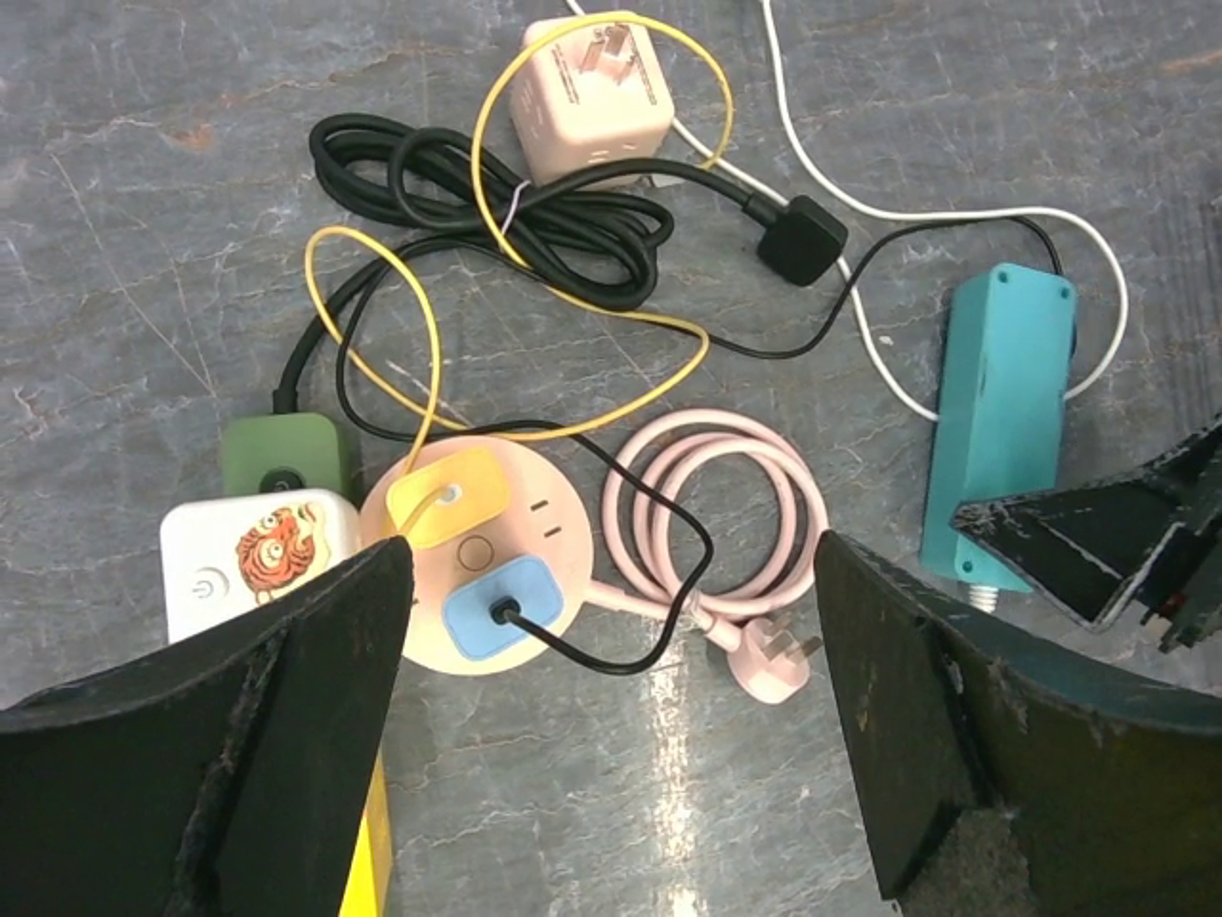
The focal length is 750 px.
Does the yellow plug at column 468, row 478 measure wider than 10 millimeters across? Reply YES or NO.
YES

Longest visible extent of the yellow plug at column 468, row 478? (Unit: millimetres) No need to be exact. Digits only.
43

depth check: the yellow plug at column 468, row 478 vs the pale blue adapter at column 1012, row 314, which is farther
pale blue adapter

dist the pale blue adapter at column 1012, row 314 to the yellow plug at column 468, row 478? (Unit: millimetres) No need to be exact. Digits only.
283

